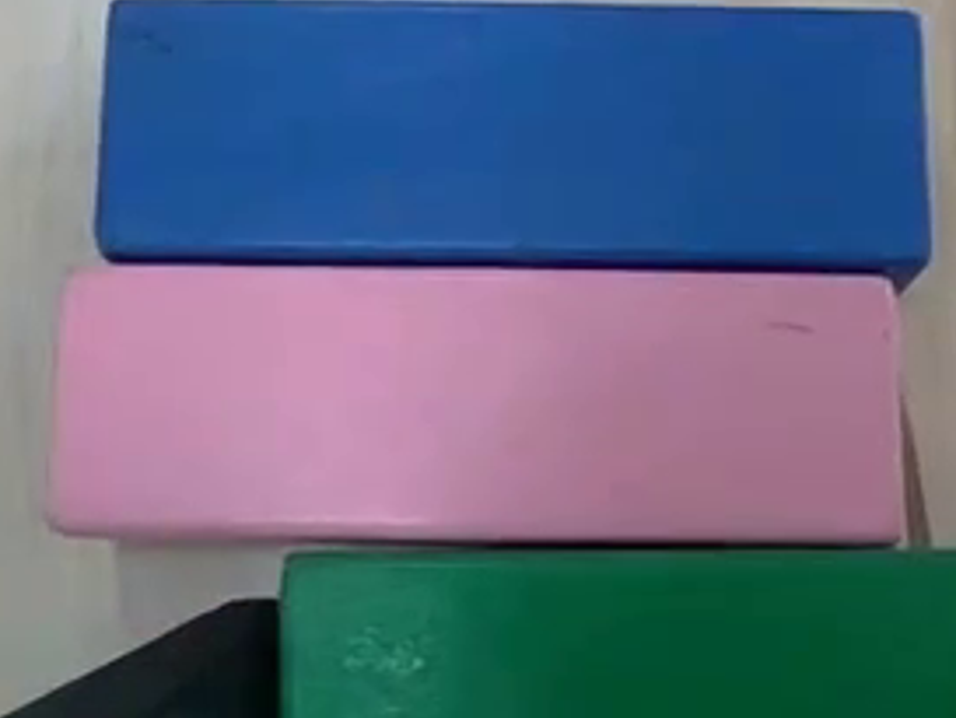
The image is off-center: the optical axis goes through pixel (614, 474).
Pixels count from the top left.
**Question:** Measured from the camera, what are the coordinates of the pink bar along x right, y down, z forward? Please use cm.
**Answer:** (-1.1, -0.5, 9.4)

